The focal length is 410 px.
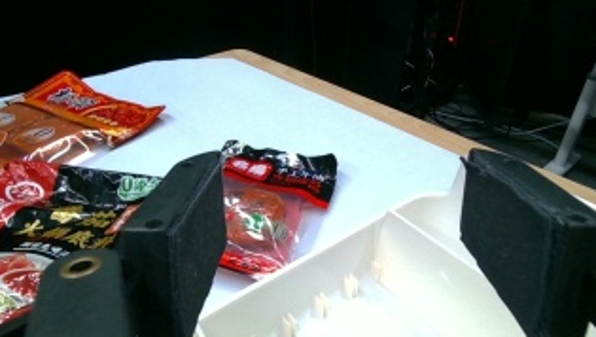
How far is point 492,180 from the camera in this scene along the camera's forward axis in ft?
0.28

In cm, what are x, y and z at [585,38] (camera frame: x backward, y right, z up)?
(-168.3, 122.8, 55.3)

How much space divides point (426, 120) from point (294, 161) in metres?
1.67

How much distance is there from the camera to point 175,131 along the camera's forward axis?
1.540ft

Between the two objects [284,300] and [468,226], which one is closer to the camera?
[468,226]

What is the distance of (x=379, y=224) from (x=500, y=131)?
1813 millimetres

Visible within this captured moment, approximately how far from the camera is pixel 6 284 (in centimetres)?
24.6

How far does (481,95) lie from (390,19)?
576mm

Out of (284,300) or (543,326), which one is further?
(284,300)

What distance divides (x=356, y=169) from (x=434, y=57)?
171.7 cm

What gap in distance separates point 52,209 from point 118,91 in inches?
10.75

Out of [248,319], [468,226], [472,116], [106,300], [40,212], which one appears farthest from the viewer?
[472,116]

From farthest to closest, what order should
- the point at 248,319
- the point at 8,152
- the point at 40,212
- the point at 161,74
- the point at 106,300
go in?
the point at 161,74, the point at 8,152, the point at 40,212, the point at 248,319, the point at 106,300

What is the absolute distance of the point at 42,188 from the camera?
1.144 feet

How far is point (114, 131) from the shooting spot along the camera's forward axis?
1.466ft

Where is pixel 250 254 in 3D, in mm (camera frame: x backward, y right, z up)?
(-295, -33, -60)

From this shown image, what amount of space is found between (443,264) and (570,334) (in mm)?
176

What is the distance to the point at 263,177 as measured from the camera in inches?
14.75

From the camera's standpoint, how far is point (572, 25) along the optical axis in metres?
1.68

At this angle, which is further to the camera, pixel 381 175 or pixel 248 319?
pixel 381 175

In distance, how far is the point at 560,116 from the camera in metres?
1.89

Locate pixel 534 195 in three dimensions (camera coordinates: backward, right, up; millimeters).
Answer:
(-75, 44, -5)

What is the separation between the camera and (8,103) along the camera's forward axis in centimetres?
49.4
